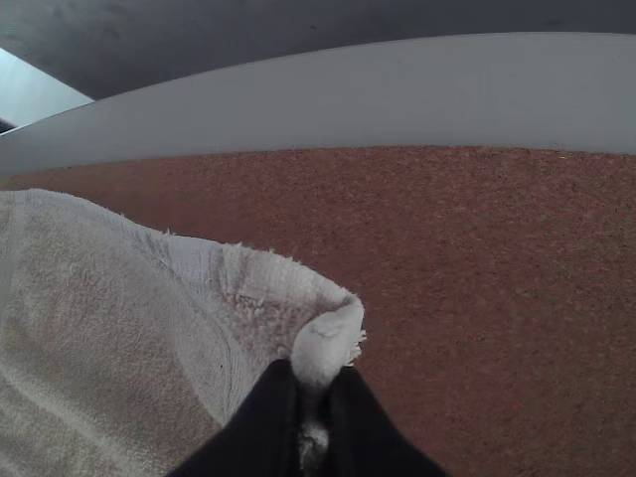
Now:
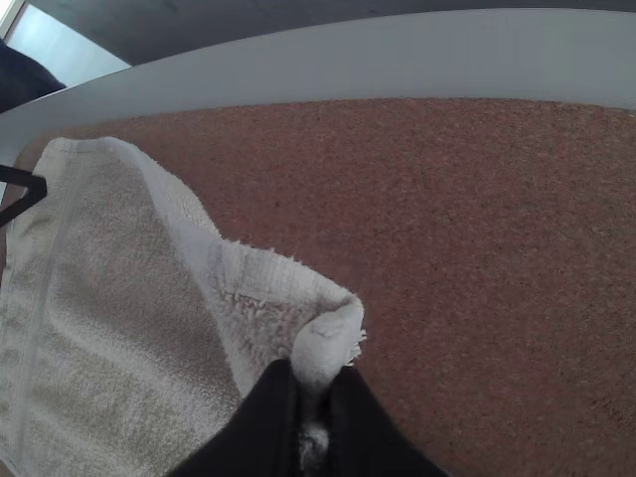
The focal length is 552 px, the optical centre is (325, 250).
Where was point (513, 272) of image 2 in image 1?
[427, 341]
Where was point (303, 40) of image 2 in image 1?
[218, 84]
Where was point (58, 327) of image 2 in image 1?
[9, 380]
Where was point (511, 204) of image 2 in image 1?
[425, 266]
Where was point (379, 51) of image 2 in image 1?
[291, 95]
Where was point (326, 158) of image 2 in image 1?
[238, 217]
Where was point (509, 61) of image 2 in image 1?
[427, 100]
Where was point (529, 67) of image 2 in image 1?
[448, 106]
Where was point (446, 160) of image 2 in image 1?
[357, 219]
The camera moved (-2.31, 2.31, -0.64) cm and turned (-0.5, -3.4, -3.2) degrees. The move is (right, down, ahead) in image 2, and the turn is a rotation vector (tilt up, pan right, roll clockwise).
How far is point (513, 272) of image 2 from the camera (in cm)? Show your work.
Same point in image 1: (427, 341)
Lens distortion: too large to triangulate
Depth by eye ≈ 18.2 cm
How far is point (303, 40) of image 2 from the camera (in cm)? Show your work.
Same point in image 1: (218, 84)
Lens distortion: too large to triangulate
Depth by eye ≈ 28.0 cm
